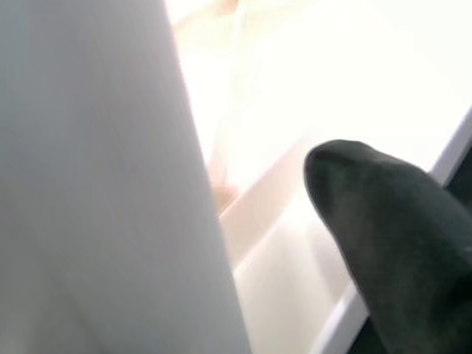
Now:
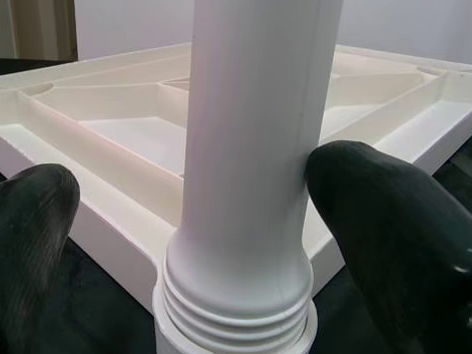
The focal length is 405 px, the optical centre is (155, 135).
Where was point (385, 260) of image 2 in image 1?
on the gripper
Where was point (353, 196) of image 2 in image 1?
on the gripper
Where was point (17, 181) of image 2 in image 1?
on the gripper
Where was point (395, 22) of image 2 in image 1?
out of view
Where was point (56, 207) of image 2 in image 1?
on the gripper
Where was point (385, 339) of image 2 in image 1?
on the gripper
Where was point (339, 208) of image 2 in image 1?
on the gripper
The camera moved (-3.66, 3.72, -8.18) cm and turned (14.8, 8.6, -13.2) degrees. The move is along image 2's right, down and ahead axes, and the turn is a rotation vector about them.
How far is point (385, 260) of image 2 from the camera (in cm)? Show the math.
Match in image 1: it moves with the camera, so can't triangulate
Depth ≈ 6.8 cm
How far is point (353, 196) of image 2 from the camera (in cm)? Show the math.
Match in image 1: it moves with the camera, so can't triangulate
Depth ≈ 7.8 cm
